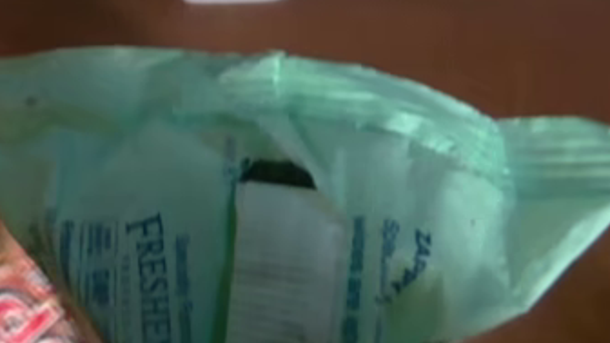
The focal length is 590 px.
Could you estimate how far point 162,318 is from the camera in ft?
0.23

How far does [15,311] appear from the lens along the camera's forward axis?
28.9 centimetres

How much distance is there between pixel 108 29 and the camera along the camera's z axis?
355 millimetres

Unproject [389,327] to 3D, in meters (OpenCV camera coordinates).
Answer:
(0.010, 0.018, 0.074)

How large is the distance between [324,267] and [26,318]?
0.27 metres

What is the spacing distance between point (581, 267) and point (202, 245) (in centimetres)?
51.5

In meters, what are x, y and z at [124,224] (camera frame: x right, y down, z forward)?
(-0.023, 0.007, 0.074)

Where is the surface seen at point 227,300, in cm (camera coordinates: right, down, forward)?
(-0.9, 1.5, 7.1)

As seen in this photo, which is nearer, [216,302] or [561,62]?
[216,302]

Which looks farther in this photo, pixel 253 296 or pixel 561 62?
pixel 561 62

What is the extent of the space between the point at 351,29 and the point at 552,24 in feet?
0.74

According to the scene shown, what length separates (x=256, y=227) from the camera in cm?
7.3

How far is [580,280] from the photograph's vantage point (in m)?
0.52

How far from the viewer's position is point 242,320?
2.76 inches

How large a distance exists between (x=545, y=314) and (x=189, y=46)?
344 mm

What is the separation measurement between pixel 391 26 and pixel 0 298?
0.34 meters

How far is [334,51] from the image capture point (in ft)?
1.44

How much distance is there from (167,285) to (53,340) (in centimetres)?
26.1

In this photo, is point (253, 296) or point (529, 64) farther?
point (529, 64)

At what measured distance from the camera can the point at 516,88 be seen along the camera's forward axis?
1.725 feet

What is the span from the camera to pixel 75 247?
7.3 cm
